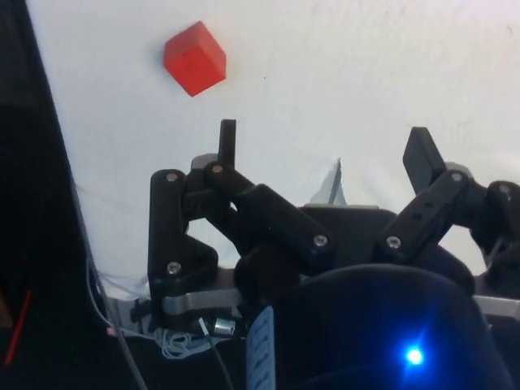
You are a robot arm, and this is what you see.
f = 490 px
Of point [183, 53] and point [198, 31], point [198, 31] is lower.
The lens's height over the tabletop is 0.525 meters.
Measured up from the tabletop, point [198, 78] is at 0.052 meters.
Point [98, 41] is 0.000 meters above the tabletop.
